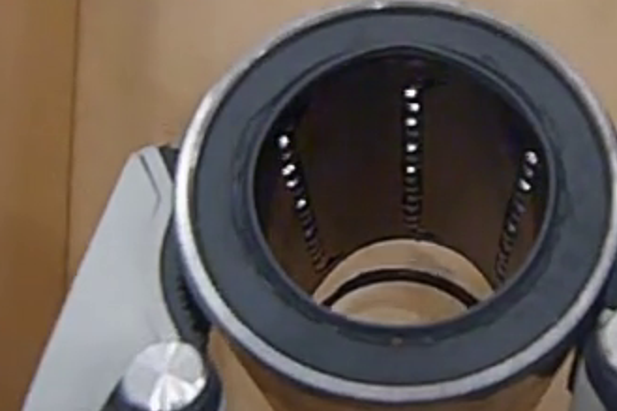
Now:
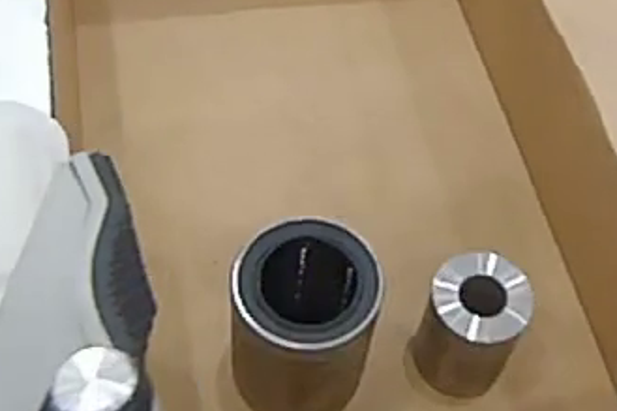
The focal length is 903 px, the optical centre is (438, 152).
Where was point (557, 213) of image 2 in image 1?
out of view
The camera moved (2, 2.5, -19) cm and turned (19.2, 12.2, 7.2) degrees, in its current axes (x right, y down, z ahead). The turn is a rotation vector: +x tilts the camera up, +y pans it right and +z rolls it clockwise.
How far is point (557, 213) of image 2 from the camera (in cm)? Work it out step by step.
Match in image 1: out of view, so can't triangulate
Depth by eye ≈ 41.1 cm
